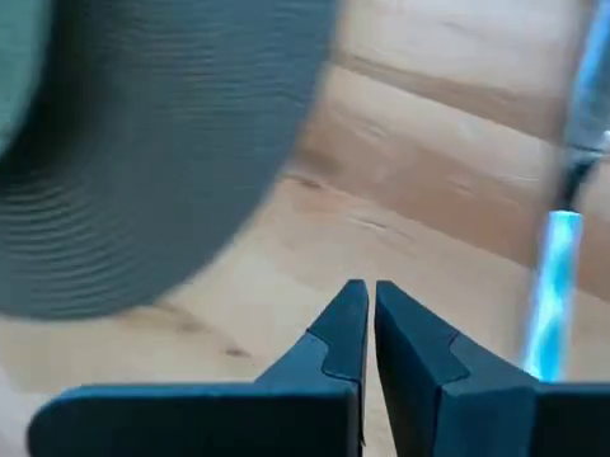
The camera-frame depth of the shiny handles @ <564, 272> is 13.7 centimetres.
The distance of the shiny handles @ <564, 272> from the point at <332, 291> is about 8.8 centimetres.
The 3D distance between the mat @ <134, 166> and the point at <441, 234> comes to 13.6 centimetres.
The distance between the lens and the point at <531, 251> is 14.2 centimetres.
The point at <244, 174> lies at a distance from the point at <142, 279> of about 7.6 centimetres.
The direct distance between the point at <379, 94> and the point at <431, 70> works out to 2.0 centimetres.
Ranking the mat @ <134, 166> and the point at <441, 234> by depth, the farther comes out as the mat @ <134, 166>.
